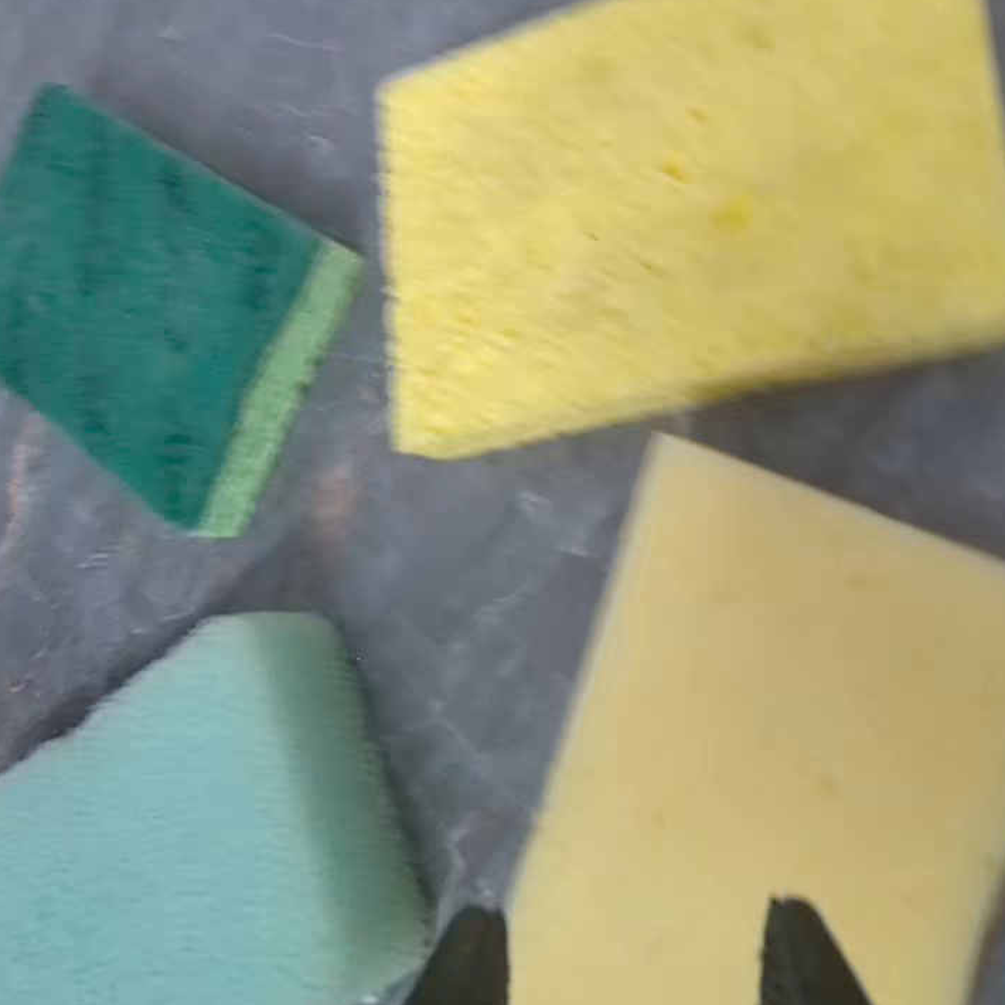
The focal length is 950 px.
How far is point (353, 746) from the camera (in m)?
0.192
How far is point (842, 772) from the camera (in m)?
0.142
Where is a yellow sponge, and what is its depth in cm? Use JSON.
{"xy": [705, 201], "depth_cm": 17.1}
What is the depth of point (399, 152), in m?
0.202
